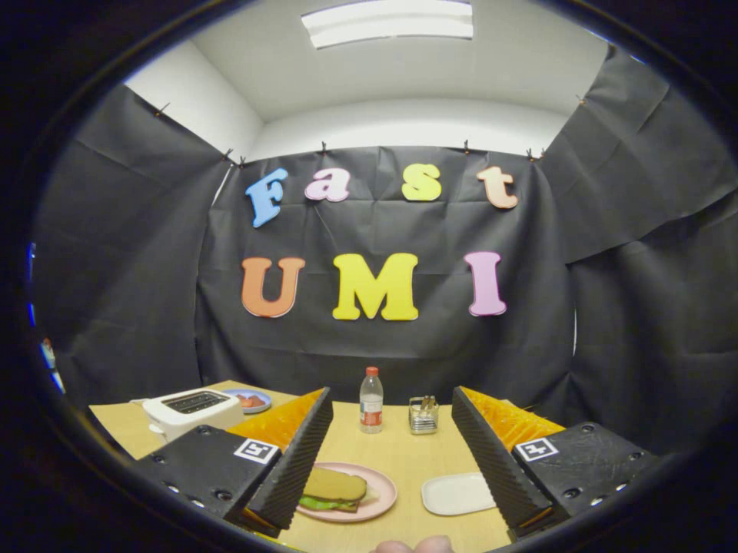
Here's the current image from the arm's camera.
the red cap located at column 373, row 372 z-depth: 58.7 cm
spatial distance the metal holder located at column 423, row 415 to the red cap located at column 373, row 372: 19.1 cm
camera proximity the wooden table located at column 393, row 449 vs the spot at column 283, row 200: The wooden table located at column 393, row 449
